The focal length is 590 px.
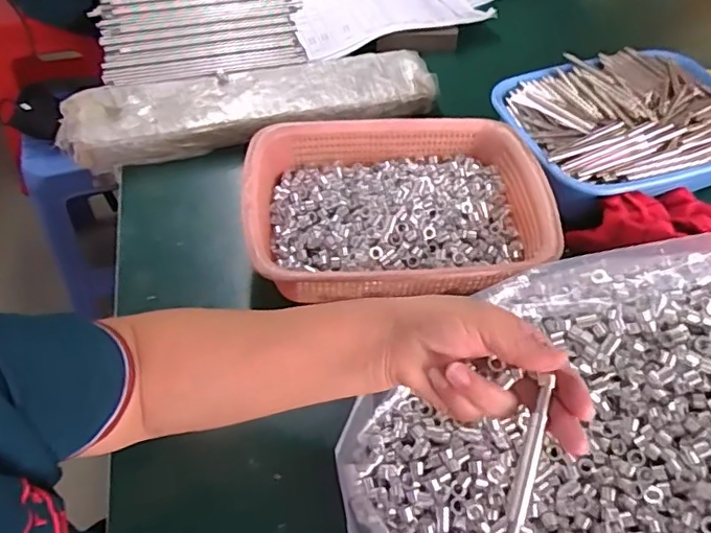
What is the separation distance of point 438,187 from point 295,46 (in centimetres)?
32.2

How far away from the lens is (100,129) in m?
0.657

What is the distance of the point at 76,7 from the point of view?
131.4 centimetres

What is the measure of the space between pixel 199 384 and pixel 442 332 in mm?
174

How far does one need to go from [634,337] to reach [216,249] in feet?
1.303

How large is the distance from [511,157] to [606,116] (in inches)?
4.52

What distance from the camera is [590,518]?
414 millimetres

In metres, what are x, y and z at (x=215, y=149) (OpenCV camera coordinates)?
(-0.166, -0.139, 0.704)

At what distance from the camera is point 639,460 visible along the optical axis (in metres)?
0.425

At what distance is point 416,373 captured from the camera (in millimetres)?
395

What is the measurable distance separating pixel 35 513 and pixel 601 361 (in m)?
0.384

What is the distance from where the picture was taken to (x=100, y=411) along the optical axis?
0.390m

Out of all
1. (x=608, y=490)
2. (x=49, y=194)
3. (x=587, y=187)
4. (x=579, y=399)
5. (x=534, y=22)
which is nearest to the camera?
(x=579, y=399)

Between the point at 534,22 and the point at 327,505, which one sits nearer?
the point at 327,505

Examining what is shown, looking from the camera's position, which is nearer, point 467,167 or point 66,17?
point 467,167

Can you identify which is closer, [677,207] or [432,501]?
[432,501]

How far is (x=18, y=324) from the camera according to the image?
0.346 m

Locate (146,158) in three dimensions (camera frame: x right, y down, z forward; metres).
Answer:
(-0.239, -0.124, 0.679)

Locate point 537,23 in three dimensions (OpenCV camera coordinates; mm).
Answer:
(299, -399, 972)

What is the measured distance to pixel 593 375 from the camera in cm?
45.0

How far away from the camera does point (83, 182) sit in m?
1.115

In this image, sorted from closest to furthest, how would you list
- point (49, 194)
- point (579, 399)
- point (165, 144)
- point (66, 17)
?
point (579, 399)
point (165, 144)
point (49, 194)
point (66, 17)

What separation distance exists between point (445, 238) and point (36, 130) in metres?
0.932
